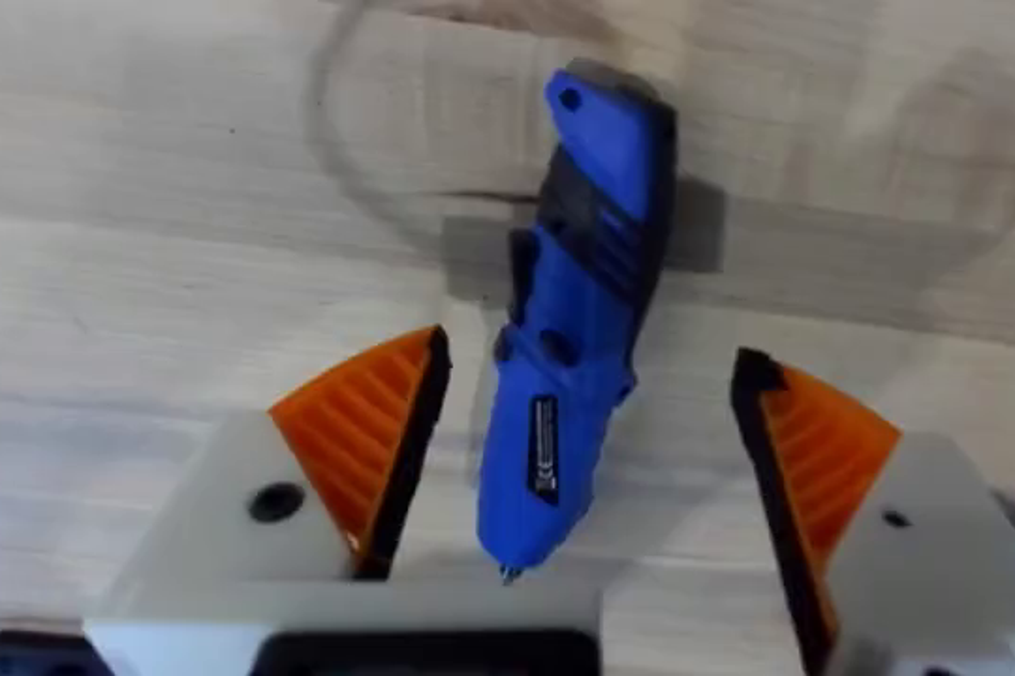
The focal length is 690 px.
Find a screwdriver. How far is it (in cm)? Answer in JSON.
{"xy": [577, 338], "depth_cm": 24.3}
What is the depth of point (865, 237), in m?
0.267
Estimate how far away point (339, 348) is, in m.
0.289
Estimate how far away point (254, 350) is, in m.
0.290
